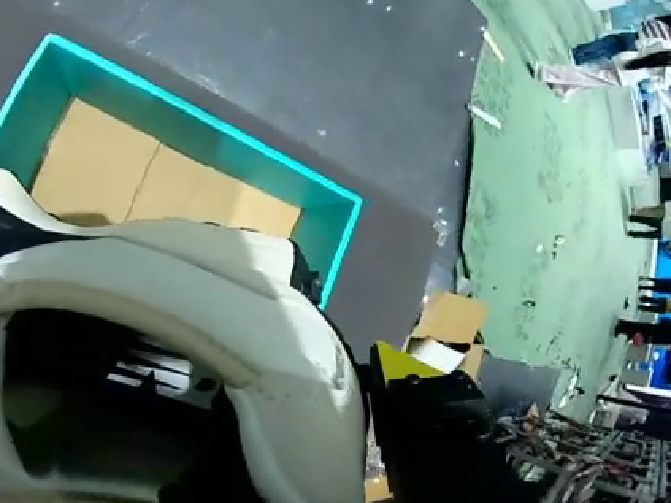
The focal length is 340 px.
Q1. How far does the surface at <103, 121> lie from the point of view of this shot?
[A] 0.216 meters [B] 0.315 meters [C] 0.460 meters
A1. B

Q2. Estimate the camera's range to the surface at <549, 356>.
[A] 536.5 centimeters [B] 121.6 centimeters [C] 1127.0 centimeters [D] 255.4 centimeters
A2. D

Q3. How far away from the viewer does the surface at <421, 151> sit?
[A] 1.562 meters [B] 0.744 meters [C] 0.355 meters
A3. A

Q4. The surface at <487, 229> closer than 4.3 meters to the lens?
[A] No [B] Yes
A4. B

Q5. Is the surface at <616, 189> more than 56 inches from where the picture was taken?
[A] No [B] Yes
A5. B

